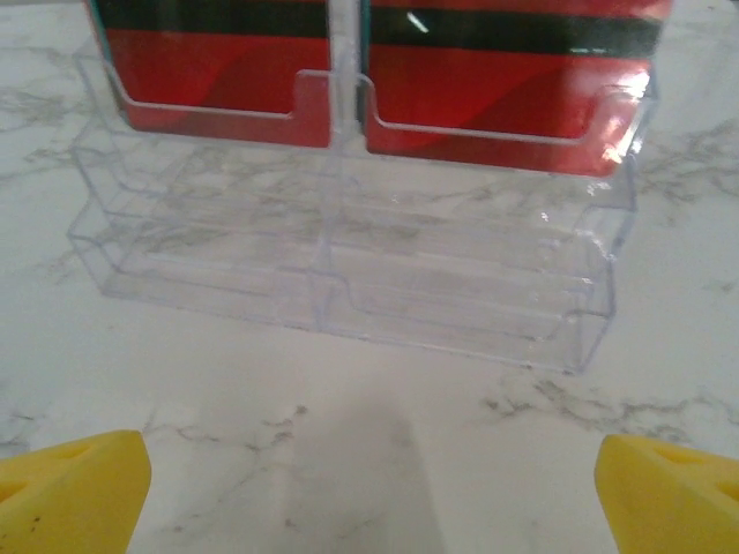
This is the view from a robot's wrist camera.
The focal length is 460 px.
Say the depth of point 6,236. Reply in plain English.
From where the picture was taken, point 6,236 is about 218mm away.
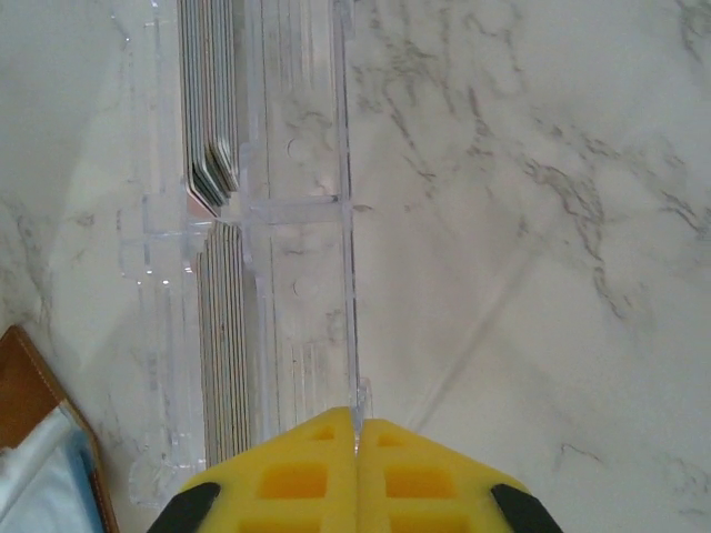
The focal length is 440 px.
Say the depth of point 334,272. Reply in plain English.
From where the picture was taken, point 334,272 is about 186mm away.
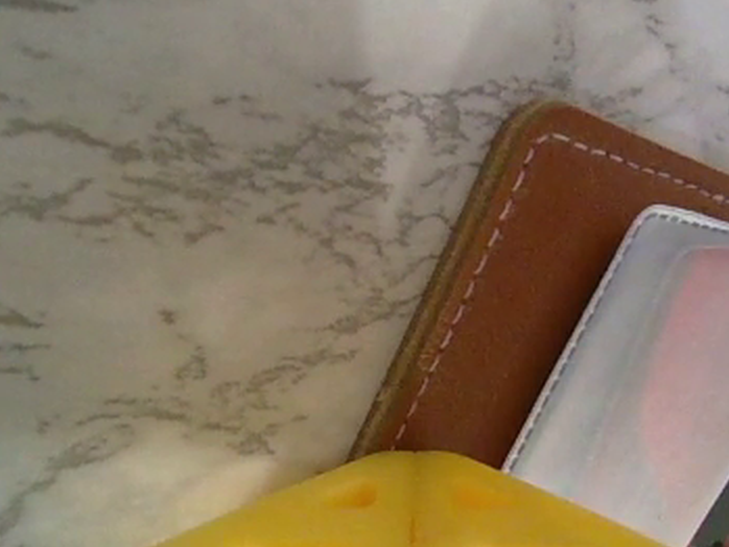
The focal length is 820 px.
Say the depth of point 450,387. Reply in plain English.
From where the picture was taken, point 450,387 is about 88mm away.
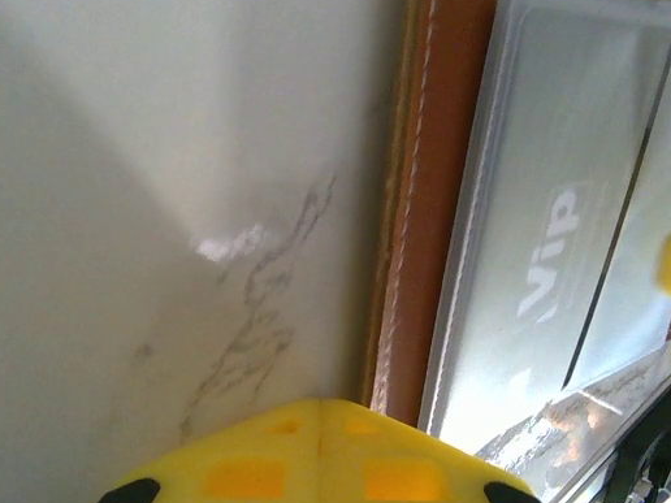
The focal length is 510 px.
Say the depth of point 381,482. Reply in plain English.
From where the picture was taken, point 381,482 is about 70mm away.
